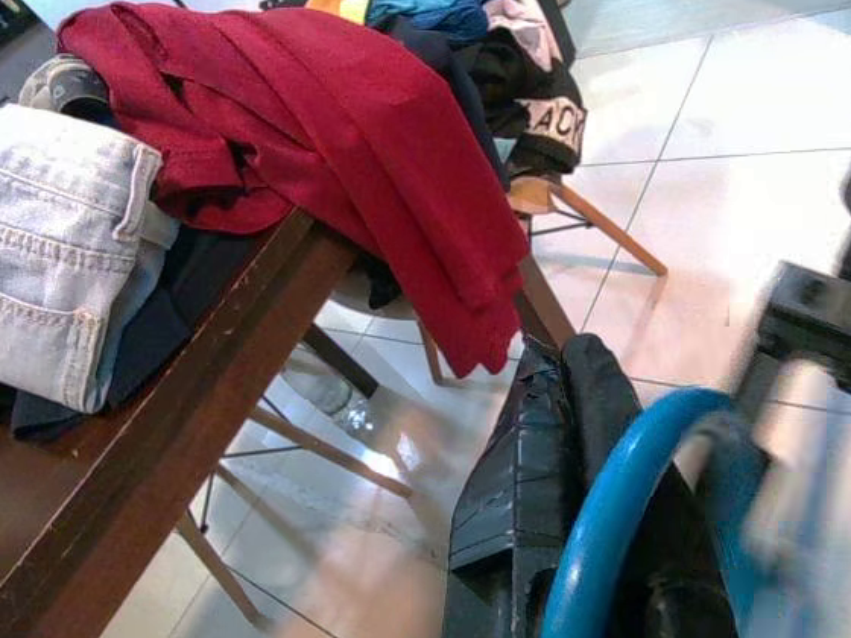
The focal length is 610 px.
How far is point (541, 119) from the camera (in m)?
0.73
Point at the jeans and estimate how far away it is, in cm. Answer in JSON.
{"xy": [85, 240], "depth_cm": 32.1}
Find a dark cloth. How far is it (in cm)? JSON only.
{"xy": [535, 105], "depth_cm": 74.0}
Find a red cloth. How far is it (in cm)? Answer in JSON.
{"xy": [275, 111], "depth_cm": 40.6}
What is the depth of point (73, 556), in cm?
32.3
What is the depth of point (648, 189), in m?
1.14
